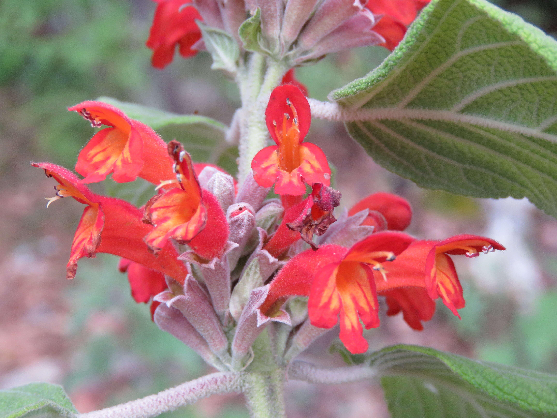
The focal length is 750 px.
how long is the red flower cluster @ <226, 237>
Tell me briefly.
close to 6.4cm
